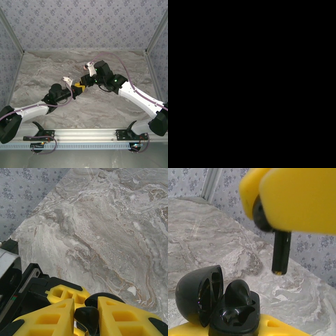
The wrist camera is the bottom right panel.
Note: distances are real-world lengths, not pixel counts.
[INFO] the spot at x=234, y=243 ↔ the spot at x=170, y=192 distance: 31.8 cm.
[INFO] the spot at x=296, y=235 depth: 69.5 cm.
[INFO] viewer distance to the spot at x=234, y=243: 56.2 cm.
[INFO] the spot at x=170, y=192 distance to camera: 63.6 cm.
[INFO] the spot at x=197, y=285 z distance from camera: 6.2 cm.
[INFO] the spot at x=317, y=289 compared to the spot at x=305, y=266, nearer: The spot at x=317, y=289.
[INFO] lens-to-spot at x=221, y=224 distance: 62.7 cm.
